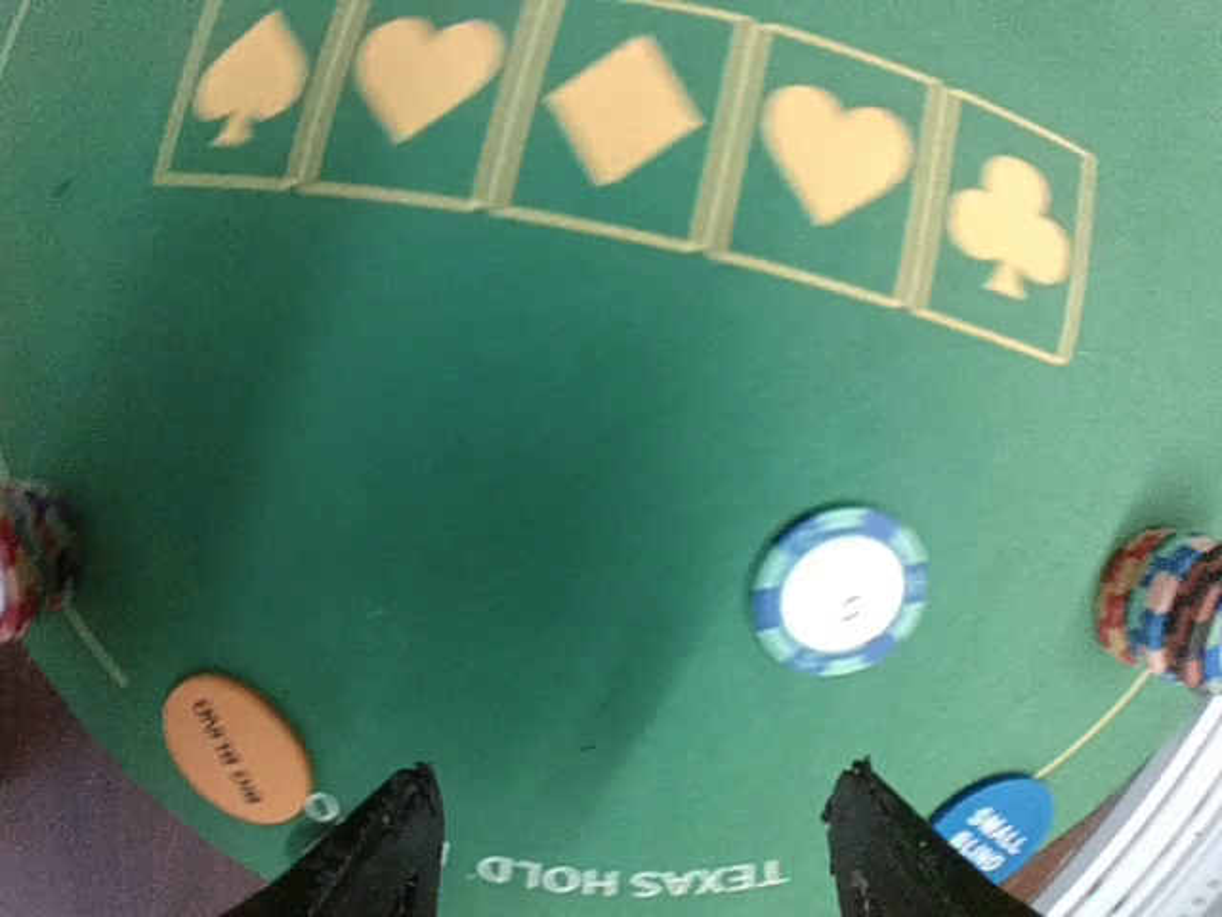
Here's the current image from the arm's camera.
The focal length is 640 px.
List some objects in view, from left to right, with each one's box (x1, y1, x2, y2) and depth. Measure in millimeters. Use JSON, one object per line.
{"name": "orange big blind button", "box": [162, 674, 313, 825], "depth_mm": 143}
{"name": "small white ring", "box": [302, 791, 342, 823], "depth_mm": 151}
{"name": "blue white poker chip", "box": [750, 508, 928, 676], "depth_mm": 136}

